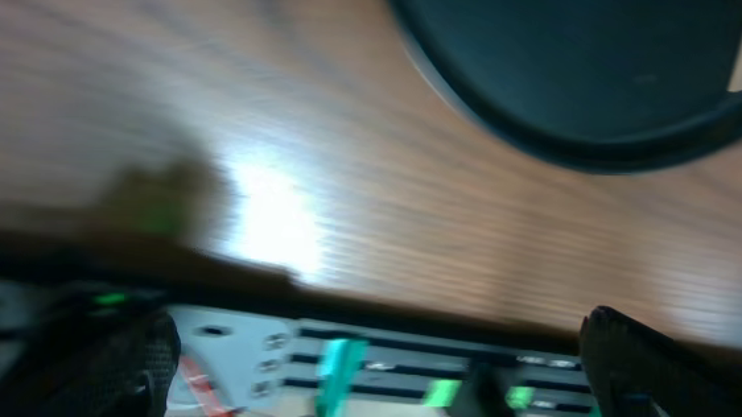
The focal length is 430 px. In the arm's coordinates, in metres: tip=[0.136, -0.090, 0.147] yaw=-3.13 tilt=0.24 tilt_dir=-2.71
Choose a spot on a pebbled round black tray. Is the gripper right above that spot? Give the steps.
Pebbled round black tray: pixel (576, 36)
Going straight down, the gripper lands at: (316, 142)
Error right in the image ≈ 0.151 m
Error up in the image ≈ 0.058 m
Image right, in the arm's axes = (cos(yaw), sin(yaw)) = (cos(-3.13), sin(-3.13)) = (-1.000, -0.012)
Image up, in the arm's axes = (-sin(yaw), cos(yaw)) = (0.012, -1.000)
Move = error right * image right + error up * image up = 0.151 * (-1.000, -0.012) + 0.058 * (0.012, -1.000) = (-0.150, -0.060) m
Goal = tip + move = (0.136, -0.090) + (-0.150, -0.060) = (-0.014, -0.150) m
Length of the move = sqrt((-0.150)^2 + (-0.060)^2) = 0.162 m
Lined up (within 0.02 m)? 0.162 >= 0.02, so no
